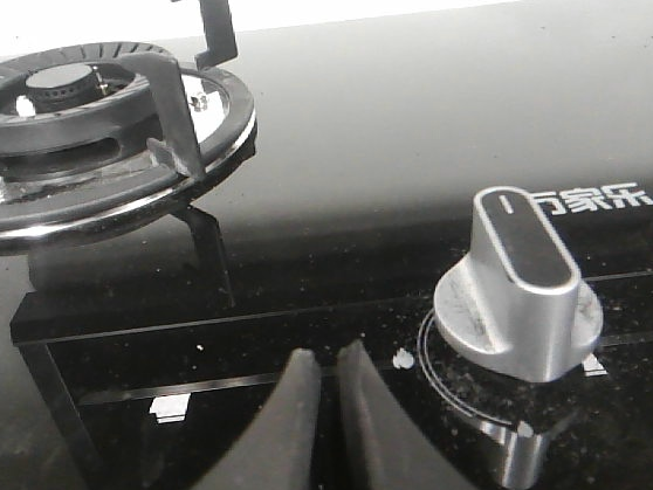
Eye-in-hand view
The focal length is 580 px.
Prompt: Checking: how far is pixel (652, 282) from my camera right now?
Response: 18.9 cm from the camera.

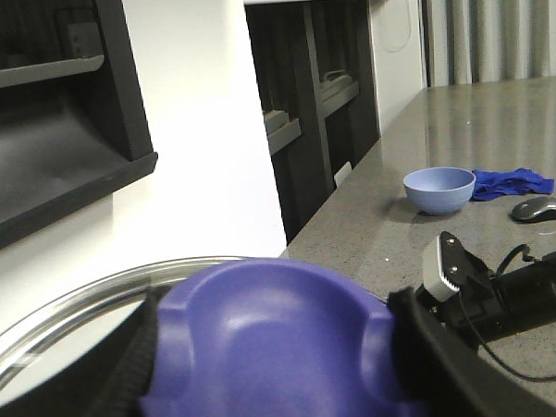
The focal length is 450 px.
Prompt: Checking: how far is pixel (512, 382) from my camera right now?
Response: 7.6 cm from the camera.

